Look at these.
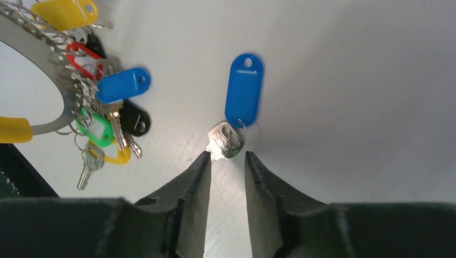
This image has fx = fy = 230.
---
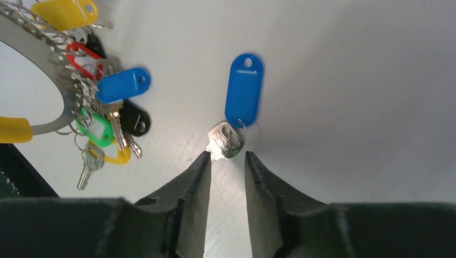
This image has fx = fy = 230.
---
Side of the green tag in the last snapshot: left.
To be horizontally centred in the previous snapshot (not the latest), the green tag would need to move right.
